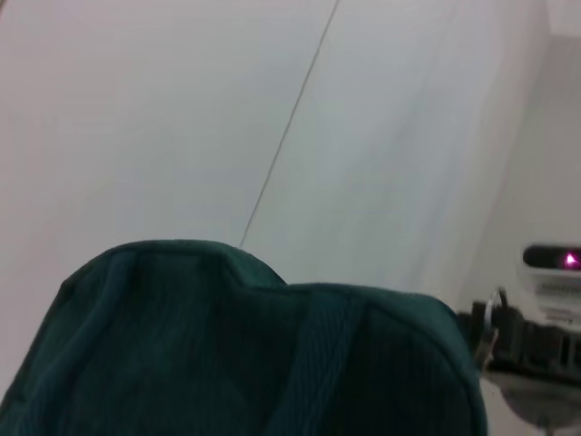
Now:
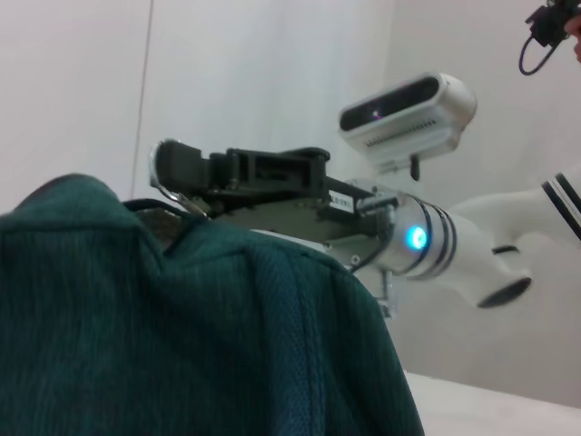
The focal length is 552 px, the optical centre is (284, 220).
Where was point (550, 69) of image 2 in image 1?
out of view
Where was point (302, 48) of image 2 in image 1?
[419, 157]
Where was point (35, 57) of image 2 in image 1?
[195, 118]
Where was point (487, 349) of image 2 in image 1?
out of view
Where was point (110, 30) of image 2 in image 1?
[259, 108]
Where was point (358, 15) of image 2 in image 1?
[478, 138]
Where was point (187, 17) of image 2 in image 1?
[325, 110]
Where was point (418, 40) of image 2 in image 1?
[533, 173]
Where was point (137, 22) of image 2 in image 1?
[283, 106]
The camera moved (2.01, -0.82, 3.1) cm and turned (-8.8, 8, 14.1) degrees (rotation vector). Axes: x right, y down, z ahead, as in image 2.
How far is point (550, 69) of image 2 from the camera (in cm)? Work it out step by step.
Match in image 1: out of view, so can't triangulate
Estimated depth ≈ 133.5 cm
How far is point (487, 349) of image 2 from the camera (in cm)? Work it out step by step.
Match in image 1: out of view, so can't triangulate
Estimated depth ≈ 137.0 cm
